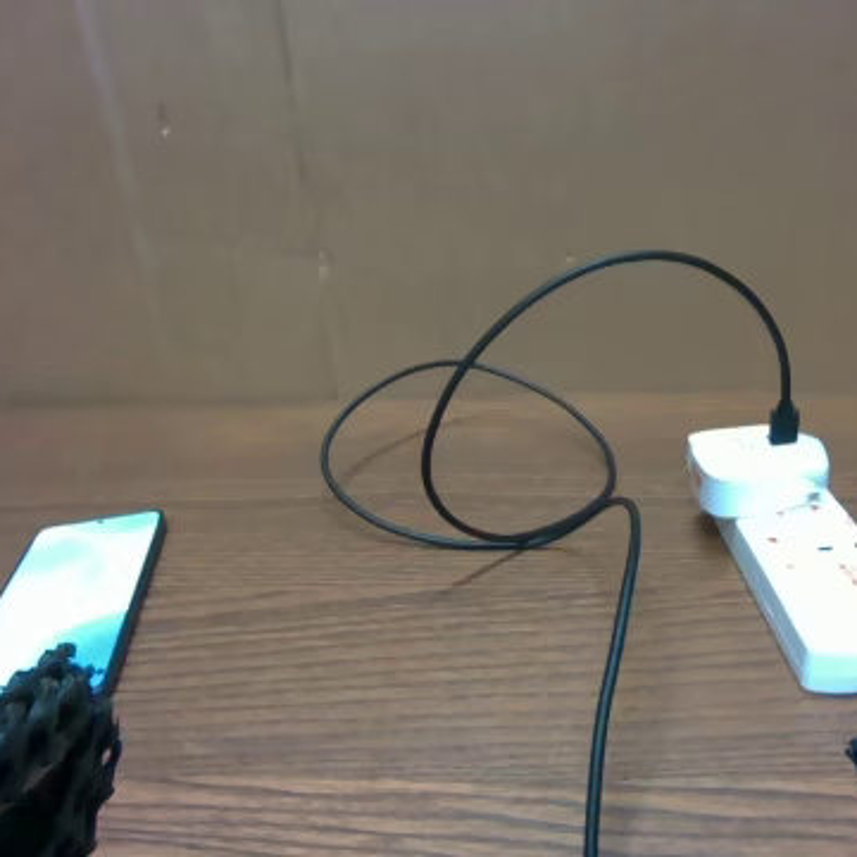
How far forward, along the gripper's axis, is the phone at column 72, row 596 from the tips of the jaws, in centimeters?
Close to 26cm.

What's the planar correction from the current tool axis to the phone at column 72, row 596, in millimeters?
It's 229mm to the left and 180mm down in the gripper's frame.

